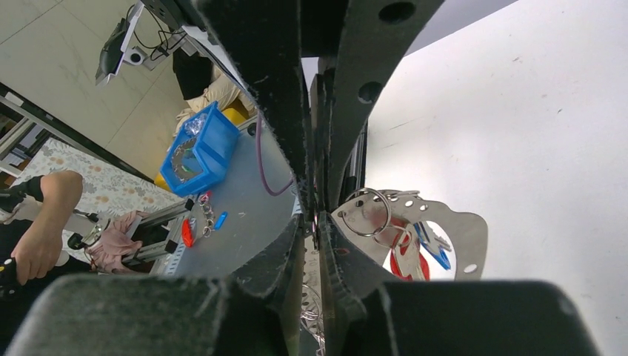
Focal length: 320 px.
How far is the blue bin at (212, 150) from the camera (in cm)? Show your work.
Actual size ≈ 25.7 cm
Edge pixels: (180, 196), (221, 114)
Size in the image = √((221 − 180)² + (196 − 114)²) = 92 px
Depth = focal length × actual size ÷ size in the image = 320 × 25.7 ÷ 92 = 89.4 cm
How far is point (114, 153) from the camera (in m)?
2.44
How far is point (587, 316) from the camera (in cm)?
26.8
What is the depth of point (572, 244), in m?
0.30
